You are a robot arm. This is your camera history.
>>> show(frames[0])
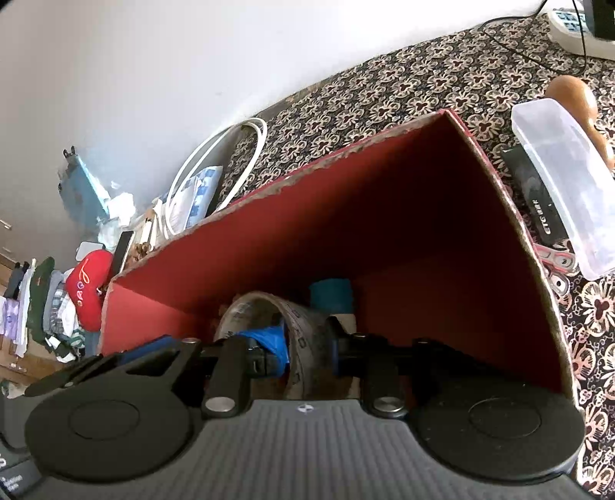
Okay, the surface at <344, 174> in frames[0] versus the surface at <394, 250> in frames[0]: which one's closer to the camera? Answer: The surface at <344, 174> in frames[0].
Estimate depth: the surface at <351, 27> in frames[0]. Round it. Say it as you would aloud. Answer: Thirty-four centimetres.
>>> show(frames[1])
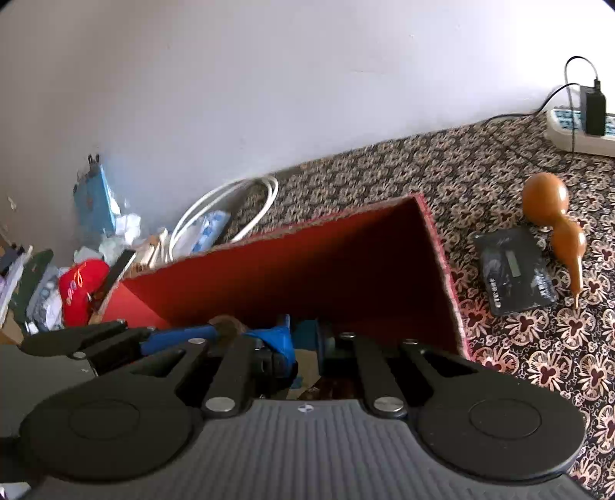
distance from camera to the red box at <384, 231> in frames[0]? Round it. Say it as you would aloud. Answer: Eighteen centimetres.
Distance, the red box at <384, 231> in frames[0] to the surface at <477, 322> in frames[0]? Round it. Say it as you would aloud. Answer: Nine centimetres.
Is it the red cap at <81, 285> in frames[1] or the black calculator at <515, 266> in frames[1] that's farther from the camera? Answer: The red cap.
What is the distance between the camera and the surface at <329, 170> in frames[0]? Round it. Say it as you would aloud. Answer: Thirteen centimetres.
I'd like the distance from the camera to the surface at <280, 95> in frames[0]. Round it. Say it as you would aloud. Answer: Forty-six centimetres.
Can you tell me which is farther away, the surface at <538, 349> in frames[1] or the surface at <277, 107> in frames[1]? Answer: The surface at <277, 107> in frames[1].
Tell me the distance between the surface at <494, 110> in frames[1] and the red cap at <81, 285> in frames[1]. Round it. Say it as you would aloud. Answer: Ninety-two centimetres.
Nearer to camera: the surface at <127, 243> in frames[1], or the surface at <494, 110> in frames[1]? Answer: The surface at <494, 110> in frames[1].
